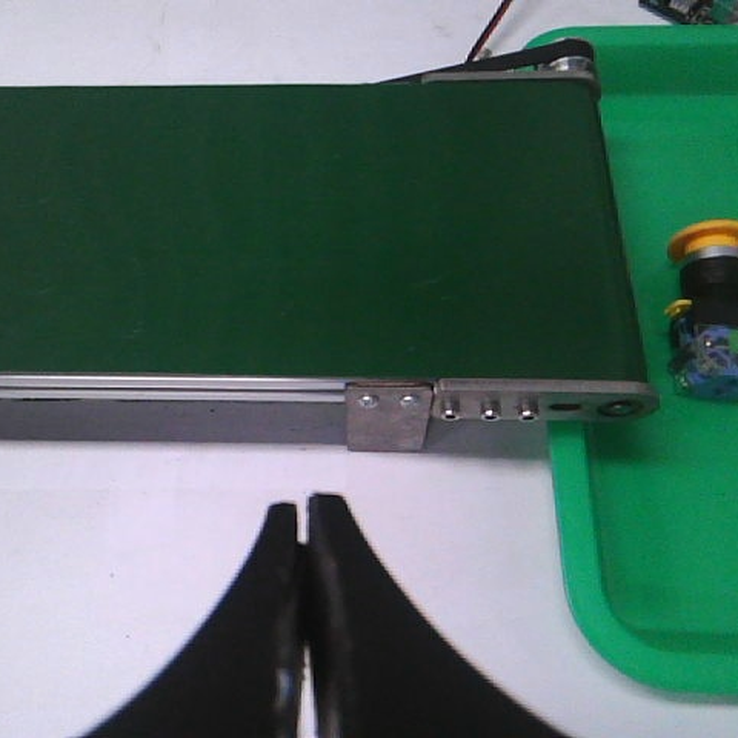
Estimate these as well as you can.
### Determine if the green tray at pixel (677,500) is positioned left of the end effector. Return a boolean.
False

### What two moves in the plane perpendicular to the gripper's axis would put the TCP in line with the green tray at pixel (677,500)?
Right by 15.5 cm and down by 10.1 cm

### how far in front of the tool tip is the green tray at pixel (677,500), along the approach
18.3 cm

